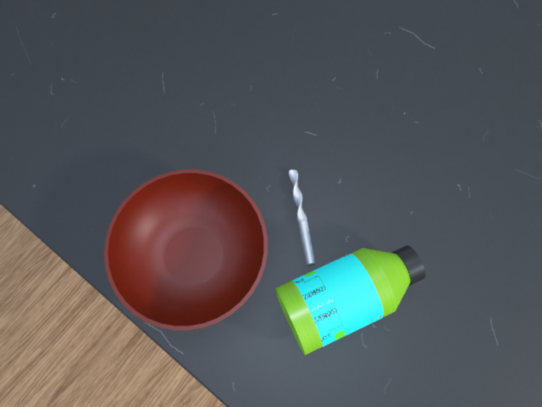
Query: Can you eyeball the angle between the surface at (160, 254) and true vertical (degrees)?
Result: 87 degrees
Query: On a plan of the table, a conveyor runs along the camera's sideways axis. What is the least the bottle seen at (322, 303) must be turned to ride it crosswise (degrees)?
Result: 67 degrees
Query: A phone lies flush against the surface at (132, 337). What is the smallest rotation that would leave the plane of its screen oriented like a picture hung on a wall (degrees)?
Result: 90 degrees
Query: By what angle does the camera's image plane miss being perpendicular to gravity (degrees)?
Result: 17 degrees
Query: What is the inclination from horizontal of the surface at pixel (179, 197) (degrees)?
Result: 46 degrees
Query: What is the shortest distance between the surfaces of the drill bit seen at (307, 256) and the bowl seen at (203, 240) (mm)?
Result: 40 mm
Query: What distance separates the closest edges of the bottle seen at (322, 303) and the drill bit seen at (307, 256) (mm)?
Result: 14 mm
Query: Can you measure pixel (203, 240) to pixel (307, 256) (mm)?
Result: 92 mm
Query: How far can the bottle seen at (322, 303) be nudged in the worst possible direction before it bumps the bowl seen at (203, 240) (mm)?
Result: 14 mm
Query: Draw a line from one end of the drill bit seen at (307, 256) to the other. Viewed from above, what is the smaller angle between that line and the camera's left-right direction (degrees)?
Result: 81 degrees
